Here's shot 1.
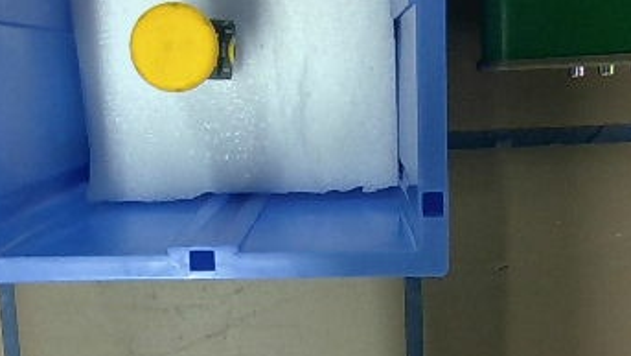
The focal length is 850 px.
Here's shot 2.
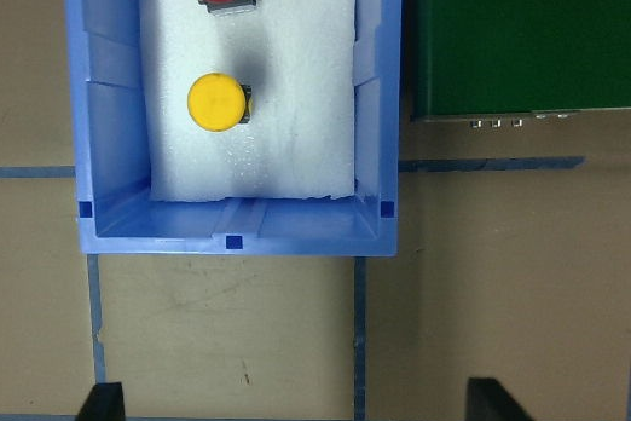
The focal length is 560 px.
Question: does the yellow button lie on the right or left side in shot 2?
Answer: left

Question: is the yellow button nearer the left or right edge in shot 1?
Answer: left

